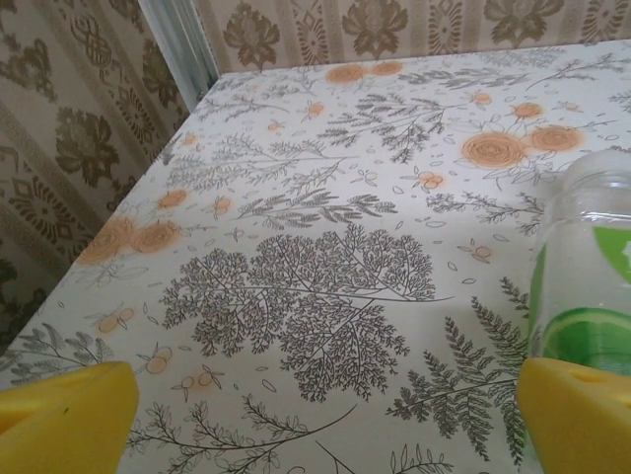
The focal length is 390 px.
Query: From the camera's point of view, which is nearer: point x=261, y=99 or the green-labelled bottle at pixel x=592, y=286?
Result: It's the green-labelled bottle at pixel x=592, y=286.
